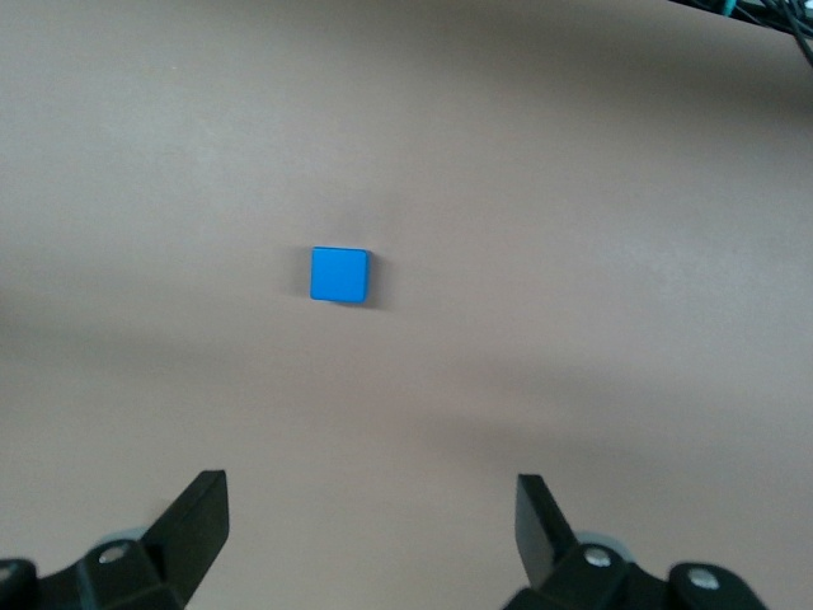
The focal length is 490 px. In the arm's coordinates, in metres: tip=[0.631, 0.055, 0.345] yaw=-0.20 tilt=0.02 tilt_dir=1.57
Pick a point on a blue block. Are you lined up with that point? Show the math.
Blue block: at (339, 270)
Where the gripper would land: (397, 333)
Gap right in the picture ~ -0.051 m
Gap up in the picture ~ 0.067 m
Picture right, in the arm's axes = (cos(yaw), sin(yaw)) = (cos(-0.20), sin(-0.20)) = (0.980, -0.199)
Picture up, in the arm's axes = (-sin(yaw), cos(yaw)) = (0.199, 0.980)
Move = gap right * picture right + gap up * picture up = -0.051 * (0.980, -0.199) + 0.067 * (0.199, 0.980) = (-0.037, 0.076) m
New position = tip + move = (0.631, 0.055) + (-0.037, 0.076) = (0.594, 0.131) m
Length of the move = sqrt((-0.037)**2 + 0.076**2) = 0.085 m
Lined up (within 0.02 m)? 0.085 >= 0.02, so no
